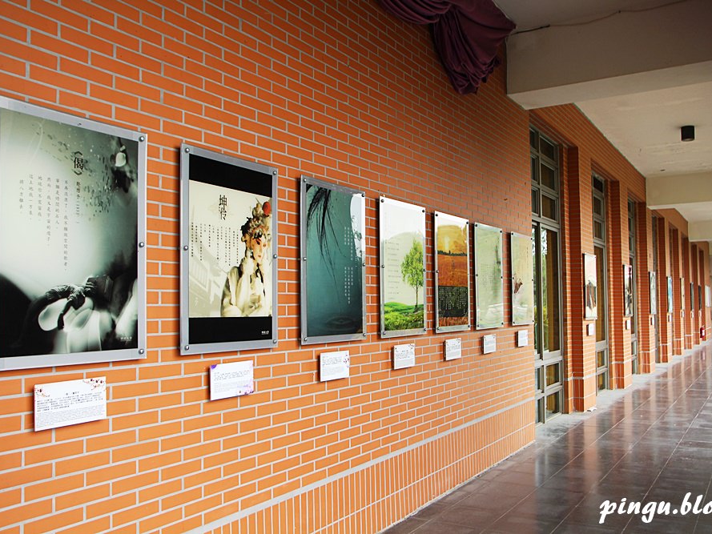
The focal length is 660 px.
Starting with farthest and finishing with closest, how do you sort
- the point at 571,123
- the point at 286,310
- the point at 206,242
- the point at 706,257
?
the point at 706,257 → the point at 571,123 → the point at 286,310 → the point at 206,242

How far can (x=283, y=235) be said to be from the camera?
11.4ft

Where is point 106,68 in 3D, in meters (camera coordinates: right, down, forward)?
(-0.95, -0.76, 2.54)

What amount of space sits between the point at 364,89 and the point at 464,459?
3050 mm

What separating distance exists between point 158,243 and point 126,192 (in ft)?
0.84

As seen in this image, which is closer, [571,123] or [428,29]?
[428,29]

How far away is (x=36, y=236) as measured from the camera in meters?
2.25

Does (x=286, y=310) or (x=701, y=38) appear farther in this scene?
(x=701, y=38)

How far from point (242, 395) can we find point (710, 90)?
7.39m

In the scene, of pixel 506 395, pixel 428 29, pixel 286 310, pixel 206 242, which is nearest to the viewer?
pixel 206 242

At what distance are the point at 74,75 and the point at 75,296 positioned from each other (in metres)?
0.80

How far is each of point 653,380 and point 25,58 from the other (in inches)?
509

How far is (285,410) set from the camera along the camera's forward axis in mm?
3416

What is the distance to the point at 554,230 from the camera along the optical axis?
8811mm

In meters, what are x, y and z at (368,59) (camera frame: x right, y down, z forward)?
(0.08, -1.32, 4.23)

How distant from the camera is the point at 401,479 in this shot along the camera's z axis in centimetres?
446

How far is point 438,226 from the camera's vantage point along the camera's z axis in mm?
4997

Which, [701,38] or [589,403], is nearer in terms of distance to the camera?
[701,38]

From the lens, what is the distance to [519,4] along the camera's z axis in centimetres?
567

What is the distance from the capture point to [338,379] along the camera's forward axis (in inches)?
151

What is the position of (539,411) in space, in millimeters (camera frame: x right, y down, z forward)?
(2262, 1787, 8131)

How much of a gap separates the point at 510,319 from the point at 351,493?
299 centimetres

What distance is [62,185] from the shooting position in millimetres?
2342
